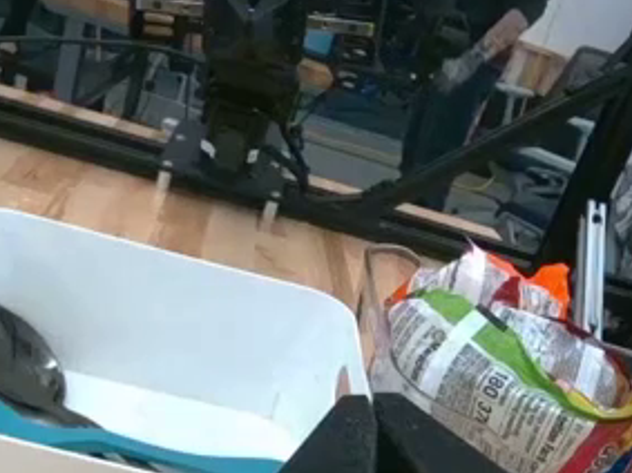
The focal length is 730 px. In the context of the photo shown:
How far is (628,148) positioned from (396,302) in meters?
0.54

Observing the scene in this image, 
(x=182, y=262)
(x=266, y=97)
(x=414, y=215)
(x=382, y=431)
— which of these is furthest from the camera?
(x=414, y=215)

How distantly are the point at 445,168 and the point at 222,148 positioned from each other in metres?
0.23

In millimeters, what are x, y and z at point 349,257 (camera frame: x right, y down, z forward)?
(33, 22, 709)

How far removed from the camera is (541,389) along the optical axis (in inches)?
10.35

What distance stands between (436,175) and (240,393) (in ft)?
1.43

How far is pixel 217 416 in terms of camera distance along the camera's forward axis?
397 mm

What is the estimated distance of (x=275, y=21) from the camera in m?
0.53

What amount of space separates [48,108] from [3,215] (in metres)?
0.48

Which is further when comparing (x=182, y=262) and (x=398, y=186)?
(x=398, y=186)

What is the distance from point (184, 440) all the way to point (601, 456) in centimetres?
20.6

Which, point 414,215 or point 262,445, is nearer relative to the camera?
point 262,445

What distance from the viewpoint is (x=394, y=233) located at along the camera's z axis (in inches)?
30.65

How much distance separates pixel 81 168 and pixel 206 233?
0.509 feet

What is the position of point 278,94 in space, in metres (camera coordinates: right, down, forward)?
(-0.036, -0.133, 0.702)

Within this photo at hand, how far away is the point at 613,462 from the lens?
0.931 ft

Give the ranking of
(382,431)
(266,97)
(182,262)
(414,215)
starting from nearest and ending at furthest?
(382,431), (182,262), (266,97), (414,215)

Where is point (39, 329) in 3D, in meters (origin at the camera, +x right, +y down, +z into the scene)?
(-0.147, 0.050, 0.381)

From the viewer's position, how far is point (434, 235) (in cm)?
80.0

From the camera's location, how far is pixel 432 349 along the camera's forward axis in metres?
0.28

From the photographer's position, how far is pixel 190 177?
736mm

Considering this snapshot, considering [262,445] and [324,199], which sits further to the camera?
[324,199]

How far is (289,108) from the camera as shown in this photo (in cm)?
71.3
